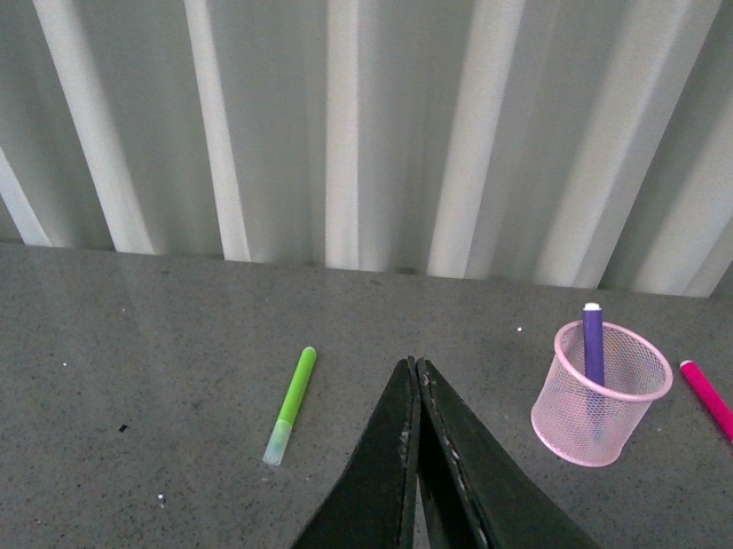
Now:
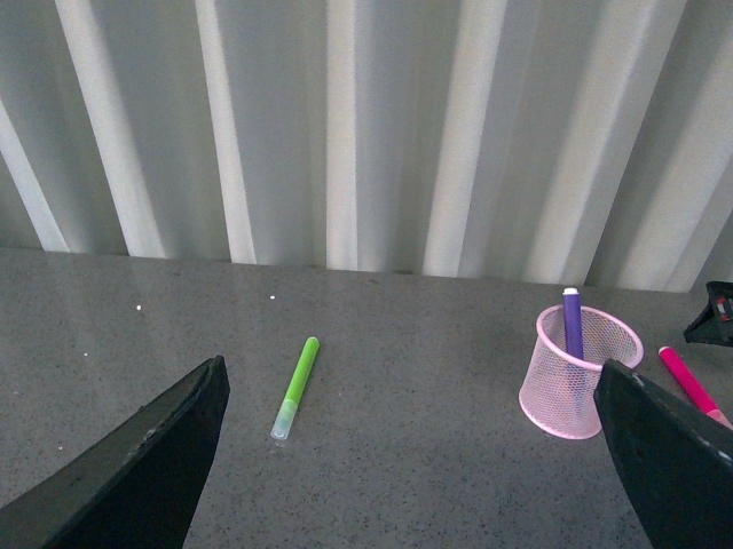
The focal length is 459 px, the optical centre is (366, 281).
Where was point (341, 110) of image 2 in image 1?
[342, 99]
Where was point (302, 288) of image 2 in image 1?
[299, 290]
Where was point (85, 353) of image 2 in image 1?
[64, 363]
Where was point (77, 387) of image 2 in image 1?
[53, 402]
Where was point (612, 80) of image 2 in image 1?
[641, 69]
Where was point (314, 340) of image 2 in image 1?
[311, 350]
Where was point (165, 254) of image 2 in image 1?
[153, 250]
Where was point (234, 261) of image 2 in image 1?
[227, 258]
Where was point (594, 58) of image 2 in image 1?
[622, 45]
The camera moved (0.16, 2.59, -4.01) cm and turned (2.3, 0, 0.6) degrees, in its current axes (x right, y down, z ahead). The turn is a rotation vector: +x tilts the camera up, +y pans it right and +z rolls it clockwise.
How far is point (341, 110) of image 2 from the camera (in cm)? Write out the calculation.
Same point in image 1: (342, 99)
Lens distortion: small
Without the rotation = (342, 99) rotated by (-2.3, 0, -0.6) degrees = (341, 120)
Parallax in y = 120 - 110 = 10 px
Pixels from centre = 120 - 281 = -161 px
Depth = (focal length × move down - pixels from centre × move ahead) / parallax = (459 × 2.59 - (-161) × (-4.01)) / 10 = (1188.81 - 645.61) / 10 = 543.2 / 10 = 54.3 cm
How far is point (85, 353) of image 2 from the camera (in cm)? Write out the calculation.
Same point in image 1: (64, 363)
Lens distortion: small
Without the rotation = (64, 363) rotated by (-2.3, 0, -0.6) degrees = (63, 385)
Parallax in y = 385 - 353 = 32 px
Pixels from centre = 385 - 281 = 104 px
Depth = (focal length × move down - pixels from centre × move ahead) / parallax = (459 × 2.59 - 104 × (-4.01)) / 32 = (1188.81 - (-417.04)) / 32 = 1605.85 / 32 = 50.2 cm
